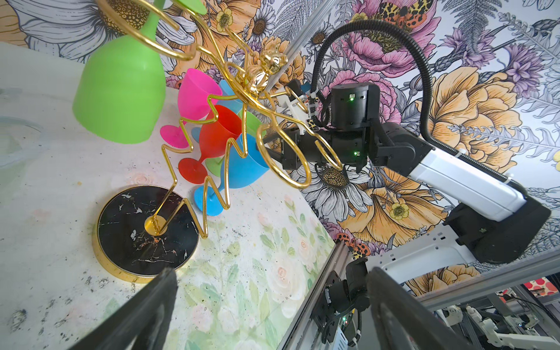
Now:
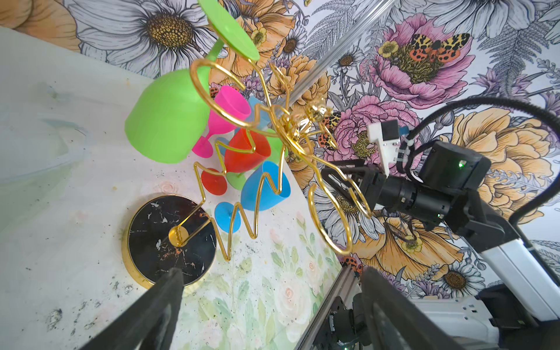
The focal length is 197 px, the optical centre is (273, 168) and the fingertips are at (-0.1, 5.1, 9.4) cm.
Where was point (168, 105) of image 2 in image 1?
[114, 74]
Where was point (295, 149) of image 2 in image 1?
[254, 105]
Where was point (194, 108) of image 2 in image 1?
[145, 77]
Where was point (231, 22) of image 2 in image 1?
out of view
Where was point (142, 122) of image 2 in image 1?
[89, 97]
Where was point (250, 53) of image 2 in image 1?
[196, 7]
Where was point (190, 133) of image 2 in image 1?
[146, 105]
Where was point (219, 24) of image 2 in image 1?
out of view
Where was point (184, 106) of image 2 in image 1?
[133, 75]
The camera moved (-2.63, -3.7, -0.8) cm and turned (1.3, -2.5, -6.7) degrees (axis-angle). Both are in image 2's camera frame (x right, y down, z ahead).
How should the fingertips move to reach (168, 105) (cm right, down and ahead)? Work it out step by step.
In image 1: (114, 74)
Lens distortion: small
Corrected for the turn = (114, 74) rotated by (-1.3, 2.5, 6.7) degrees = (140, 66)
Shift in y = 66 - 105 = -39 px
Pixels from centre = 66 - 168 = -102 px
Depth = (focal length * move down - pixels from centre * move ahead) / shift = (197 * (-3.7) - (-102) * (-0.8)) / (-39) = (-728.9 - 81.6) / (-39) = -810.5 / (-39) = 20.8 cm
Right of the camera ~ -11.0 cm
Down from the camera ~ -6.2 cm
From the fingertips = (right, down, depth) - fingertips = (-11.0, -6.2, 20.8) - (-0.1, 5.1, 9.4) = (-10.9, -11.3, 11.4) cm
Would the fingertips close on that exact spot? no
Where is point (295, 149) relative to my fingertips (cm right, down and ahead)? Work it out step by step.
In image 1: (254, 105)
Lens distortion: small
Corrected for the turn = (254, 105) rotated by (-1.3, 2.5, 6.7) degrees = (270, 109)
Shift in y = 109 - 149 = -40 px
Pixels from centre = 109 - 168 = -59 px
Depth = (focal length * move down - pixels from centre * move ahead) / shift = (197 * (-3.7) - (-59) * (-0.8)) / (-40) = (-728.9 - 47.2) / (-40) = -776.1 / (-40) = 19.4 cm
Right of the camera = (x - centre x) * depth / focal length = (295 - 273) * 19.4 / 197 = 2.2 cm
Down from the camera = (y - centre y) * depth / focal length = (149 - 168) * 19.4 / 197 = -1.9 cm
From the fingertips = (right, down, depth) - fingertips = (2.2, -1.9, 19.4) - (-0.1, 5.1, 9.4) = (2.3, -7.0, 10.0) cm
Would the fingertips close on that exact spot? no
